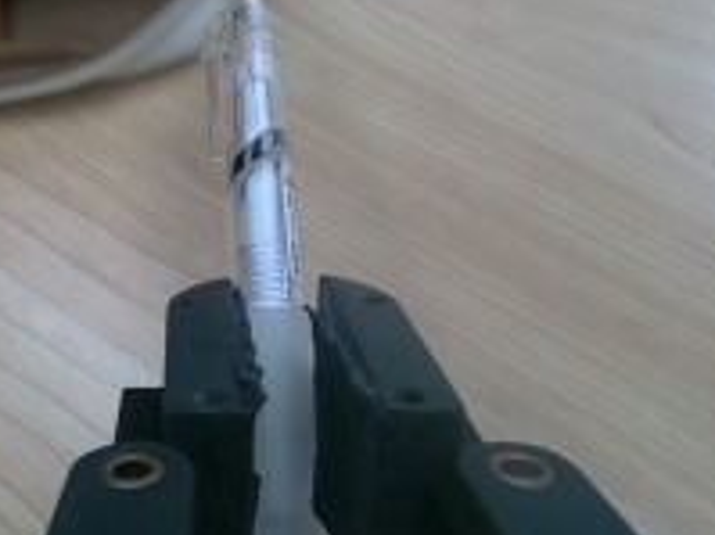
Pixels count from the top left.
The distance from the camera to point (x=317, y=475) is 0.089 meters.
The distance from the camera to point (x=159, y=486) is 0.065 meters.
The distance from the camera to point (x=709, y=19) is 0.226 meters.
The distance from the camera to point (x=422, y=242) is 0.177 meters.
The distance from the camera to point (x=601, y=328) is 0.168 meters.
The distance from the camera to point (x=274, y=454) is 0.089 meters.
